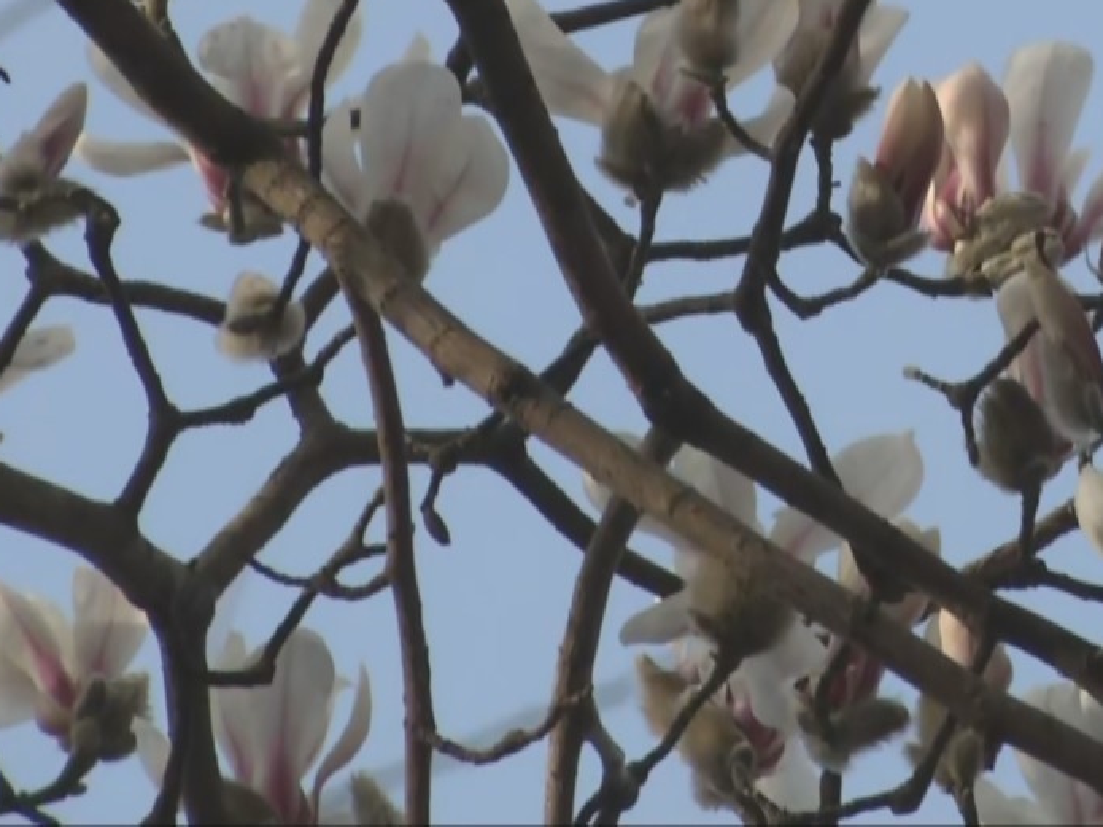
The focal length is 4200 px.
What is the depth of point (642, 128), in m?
1.308
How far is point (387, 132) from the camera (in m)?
1.302
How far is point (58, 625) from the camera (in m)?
1.436
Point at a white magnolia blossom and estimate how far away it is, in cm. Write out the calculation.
Pixel: (415, 158)
Edges: (385, 69), (436, 258)
Span in the image = sqrt((436 - 385)^2 + (258 - 69)^2) = 196 px
Actual span ≈ 6.1 cm
Distance from the camera = focal length * actual span / span in the image = 4200 * 6.1 / 196 = 130.7 cm
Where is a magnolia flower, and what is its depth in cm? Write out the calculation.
Pixel: (755, 603)
Edges: (695, 679), (903, 430)
Span in the image = sqrt((903 - 695)^2 + (679 - 430)^2) = 324 px
Actual span ≈ 10.0 cm
Distance from the camera = focal length * actual span / span in the image = 4200 * 10.0 / 324 = 129.6 cm
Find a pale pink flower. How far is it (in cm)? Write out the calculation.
Pixel: (245, 85)
Edges: (105, 174), (356, 13)
Span in the image = sqrt((356 - 105)^2 + (174 - 13)^2) = 298 px
Actual span ≈ 10.1 cm
Distance from the camera = focal length * actual span / span in the image = 4200 * 10.1 / 298 = 142.3 cm
